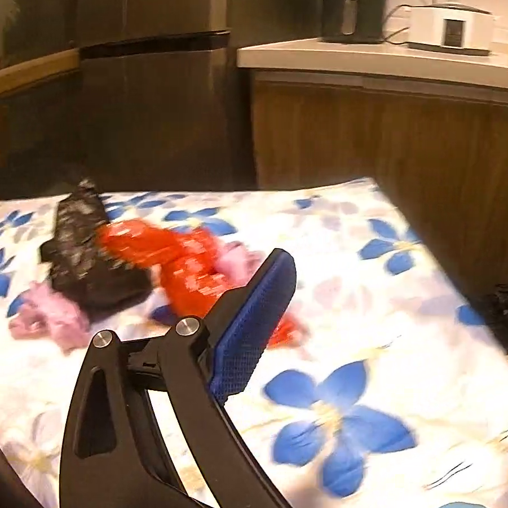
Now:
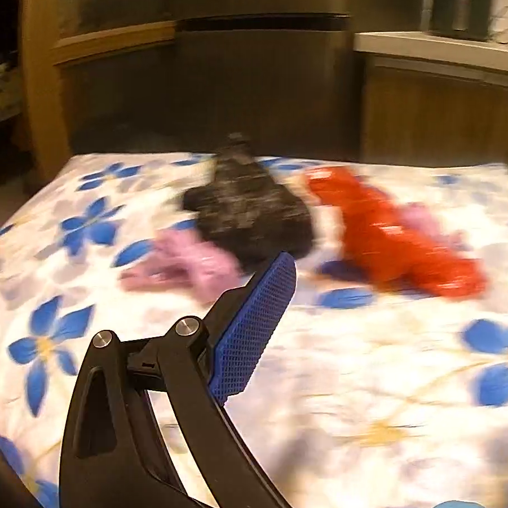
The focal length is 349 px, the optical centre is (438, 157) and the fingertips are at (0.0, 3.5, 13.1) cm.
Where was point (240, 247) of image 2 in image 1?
[83, 297]
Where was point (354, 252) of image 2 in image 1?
[168, 299]
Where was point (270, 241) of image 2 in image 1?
[105, 289]
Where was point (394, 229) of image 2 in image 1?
[195, 277]
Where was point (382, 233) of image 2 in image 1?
[182, 281]
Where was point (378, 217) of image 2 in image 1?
[181, 265]
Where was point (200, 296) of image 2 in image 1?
[59, 344]
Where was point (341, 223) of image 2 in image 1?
[160, 269]
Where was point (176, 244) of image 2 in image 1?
[38, 296]
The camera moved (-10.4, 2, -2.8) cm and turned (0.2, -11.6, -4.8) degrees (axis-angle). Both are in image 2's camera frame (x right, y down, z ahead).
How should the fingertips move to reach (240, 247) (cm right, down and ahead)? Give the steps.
Match in image 1: (83, 297)
Lens distortion: too large to triangulate
Depth by eye ≈ 22.3 cm
Right of the camera ≈ -14.7 cm
Down from the camera ≈ 6.7 cm
From the fingertips = (right, down, depth) − fingertips = (-14.7, 6.7, 22.3) − (0.0, 3.5, 13.1) = (-14.7, 3.2, 9.2) cm
Would closing now pinch that exact spot? no
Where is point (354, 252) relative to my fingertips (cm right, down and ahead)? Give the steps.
Match in image 1: (168, 299)
Lens distortion: too large to triangulate
Depth by eye ≈ 25.0 cm
Right of the camera ≈ -6.3 cm
Down from the camera ≈ 7.2 cm
From the fingertips = (right, down, depth) − fingertips = (-6.3, 7.2, 25.0) − (0.0, 3.5, 13.1) = (-6.3, 3.7, 11.9) cm
Would closing now pinch that exact spot? no
